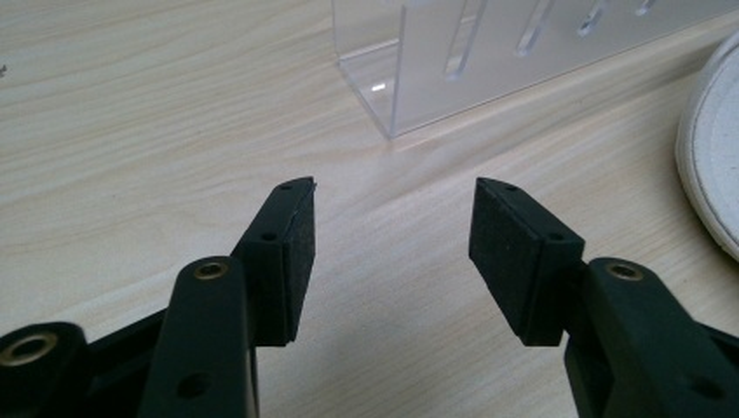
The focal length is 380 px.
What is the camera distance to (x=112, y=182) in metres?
0.168

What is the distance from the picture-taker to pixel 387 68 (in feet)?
0.687

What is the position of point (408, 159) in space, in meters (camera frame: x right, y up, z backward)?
(0.018, 0.024, -0.180)

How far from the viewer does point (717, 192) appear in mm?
160

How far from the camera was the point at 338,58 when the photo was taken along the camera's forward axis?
0.692ft

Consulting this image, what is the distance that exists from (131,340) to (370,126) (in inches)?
5.70

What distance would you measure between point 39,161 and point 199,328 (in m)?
0.174

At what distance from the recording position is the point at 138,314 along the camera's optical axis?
13.9 centimetres

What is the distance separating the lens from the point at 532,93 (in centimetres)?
20.4

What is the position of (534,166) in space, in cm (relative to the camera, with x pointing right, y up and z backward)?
(7.9, 2.1, -18.0)

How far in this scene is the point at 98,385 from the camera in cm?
6.1

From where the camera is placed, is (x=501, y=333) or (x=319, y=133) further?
(x=319, y=133)

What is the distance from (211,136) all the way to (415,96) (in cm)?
10.0

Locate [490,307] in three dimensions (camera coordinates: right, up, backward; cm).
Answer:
(4.7, -3.8, -14.6)

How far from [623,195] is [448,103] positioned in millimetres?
91

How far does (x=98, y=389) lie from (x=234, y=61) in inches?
7.47

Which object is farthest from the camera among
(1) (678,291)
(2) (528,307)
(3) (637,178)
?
(3) (637,178)

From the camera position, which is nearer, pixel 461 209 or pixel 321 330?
pixel 321 330

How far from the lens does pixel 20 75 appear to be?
0.200 meters

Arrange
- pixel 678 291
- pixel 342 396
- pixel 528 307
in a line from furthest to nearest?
pixel 678 291 > pixel 342 396 > pixel 528 307

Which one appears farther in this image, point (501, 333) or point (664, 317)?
point (501, 333)

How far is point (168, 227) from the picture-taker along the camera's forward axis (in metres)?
0.158

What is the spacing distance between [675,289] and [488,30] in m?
0.129
